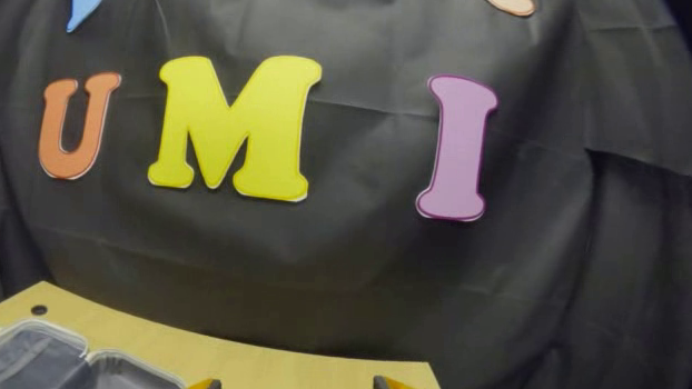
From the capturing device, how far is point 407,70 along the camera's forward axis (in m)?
0.715

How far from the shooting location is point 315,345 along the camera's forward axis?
0.766m

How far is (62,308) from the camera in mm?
665

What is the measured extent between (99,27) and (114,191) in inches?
19.71

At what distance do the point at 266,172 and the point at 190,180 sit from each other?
16.8cm

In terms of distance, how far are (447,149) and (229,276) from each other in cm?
55.1

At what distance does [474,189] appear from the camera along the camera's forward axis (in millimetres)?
732

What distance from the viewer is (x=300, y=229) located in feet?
2.405

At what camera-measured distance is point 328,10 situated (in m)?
0.705

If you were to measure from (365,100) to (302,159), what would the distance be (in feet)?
0.612

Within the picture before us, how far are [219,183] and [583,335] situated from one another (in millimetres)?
1019

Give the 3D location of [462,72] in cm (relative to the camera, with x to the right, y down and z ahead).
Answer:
(25.0, -30.0, 71.7)

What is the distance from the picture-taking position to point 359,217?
2.389ft

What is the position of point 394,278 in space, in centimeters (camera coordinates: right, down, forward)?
(10.6, 19.7, 75.3)

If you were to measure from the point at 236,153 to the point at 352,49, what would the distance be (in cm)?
34.5

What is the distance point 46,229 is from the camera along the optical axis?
2.377 feet

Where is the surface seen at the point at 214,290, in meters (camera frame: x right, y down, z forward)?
(-0.291, 0.237, 0.747)

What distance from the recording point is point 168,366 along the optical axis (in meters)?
0.590
